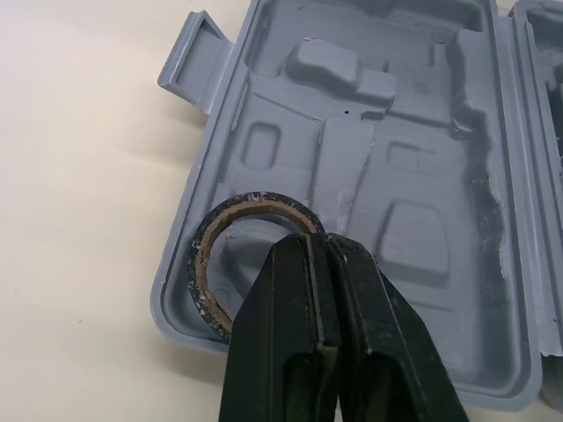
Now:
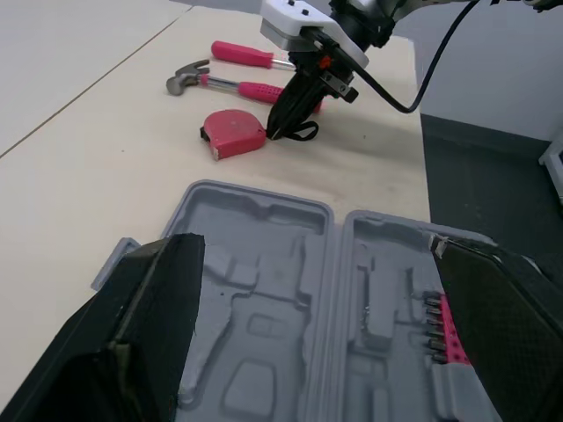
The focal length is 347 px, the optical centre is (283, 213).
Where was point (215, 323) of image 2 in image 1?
[352, 148]
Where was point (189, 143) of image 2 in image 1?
out of view
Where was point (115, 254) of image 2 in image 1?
[186, 37]
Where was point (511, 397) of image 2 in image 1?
on the gripper
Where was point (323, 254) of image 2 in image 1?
[489, 57]
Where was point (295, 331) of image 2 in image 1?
[456, 165]
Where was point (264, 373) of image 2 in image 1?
[428, 218]
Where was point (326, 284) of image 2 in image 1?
[508, 96]
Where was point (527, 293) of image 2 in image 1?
on the gripper
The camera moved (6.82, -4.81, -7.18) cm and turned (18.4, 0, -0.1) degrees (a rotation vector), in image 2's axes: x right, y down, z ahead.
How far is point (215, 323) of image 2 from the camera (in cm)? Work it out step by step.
Same point in image 1: (352, 148)
Lens distortion: small
Without the rotation = (352, 148) rotated by (-18.4, 0, 0.1) degrees = (351, 261)
Shift in x = 351 - 215 = 136 px
Pixels from centre = 351 - 283 = 68 px
Depth = (focal length · move right - pixels from centre · move ahead) / shift = (347 · 6.82 - 68 · (-7.18)) / 136 = (2366.54 - (-488.24)) / 136 = 2854.78 / 136 = 21.0 cm
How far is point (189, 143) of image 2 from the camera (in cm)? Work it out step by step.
Same point in image 1: out of view, so can't triangulate
Depth by eye ≈ 34.7 cm
